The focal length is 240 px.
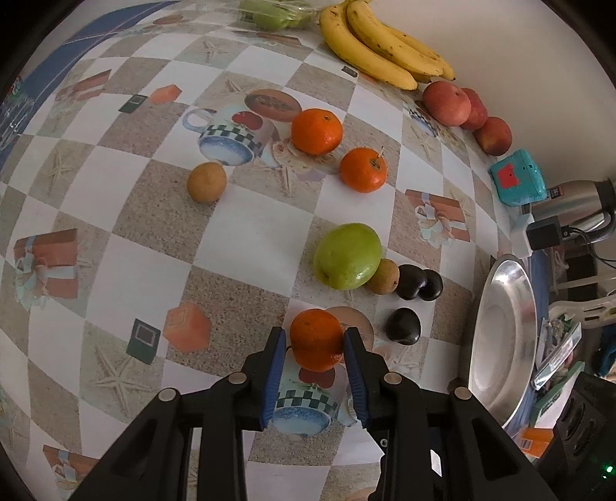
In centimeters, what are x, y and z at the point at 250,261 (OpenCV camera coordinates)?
(-3.9, -0.7, 14.8)

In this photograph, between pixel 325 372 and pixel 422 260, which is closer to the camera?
pixel 325 372

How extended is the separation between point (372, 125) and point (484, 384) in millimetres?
337

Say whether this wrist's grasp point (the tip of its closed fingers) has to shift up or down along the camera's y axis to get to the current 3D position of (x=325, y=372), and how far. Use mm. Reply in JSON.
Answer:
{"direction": "down", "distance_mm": 34}

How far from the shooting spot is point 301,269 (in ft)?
0.521

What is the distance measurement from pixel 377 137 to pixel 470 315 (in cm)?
21.2

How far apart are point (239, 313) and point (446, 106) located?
34.8 cm

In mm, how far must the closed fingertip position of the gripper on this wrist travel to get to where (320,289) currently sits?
39

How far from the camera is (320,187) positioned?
174 mm

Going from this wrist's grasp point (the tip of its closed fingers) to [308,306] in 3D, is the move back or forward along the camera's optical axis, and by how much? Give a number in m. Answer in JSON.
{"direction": "forward", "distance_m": 0.026}

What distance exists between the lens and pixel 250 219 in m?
0.152

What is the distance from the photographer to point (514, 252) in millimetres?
292

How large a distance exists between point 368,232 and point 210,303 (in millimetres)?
108

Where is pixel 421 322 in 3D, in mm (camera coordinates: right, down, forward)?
(96, 45, 189)

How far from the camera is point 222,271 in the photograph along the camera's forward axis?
14.1 centimetres

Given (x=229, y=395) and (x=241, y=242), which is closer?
(x=229, y=395)

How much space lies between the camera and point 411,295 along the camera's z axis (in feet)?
0.557

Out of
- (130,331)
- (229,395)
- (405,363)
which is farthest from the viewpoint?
(405,363)

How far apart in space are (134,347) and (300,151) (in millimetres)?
187

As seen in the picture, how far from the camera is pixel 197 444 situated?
11.4cm

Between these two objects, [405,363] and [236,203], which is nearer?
[236,203]

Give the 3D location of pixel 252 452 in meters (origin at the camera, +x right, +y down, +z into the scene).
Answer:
(-0.041, 0.125, 0.126)

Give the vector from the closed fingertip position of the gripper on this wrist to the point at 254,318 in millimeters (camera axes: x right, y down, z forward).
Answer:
(-36, -5, 13)

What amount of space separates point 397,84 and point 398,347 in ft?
1.032

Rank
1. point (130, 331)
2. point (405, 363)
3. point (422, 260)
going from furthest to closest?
point (422, 260) → point (405, 363) → point (130, 331)

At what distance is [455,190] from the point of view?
0.237m

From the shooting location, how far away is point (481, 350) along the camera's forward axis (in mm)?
221
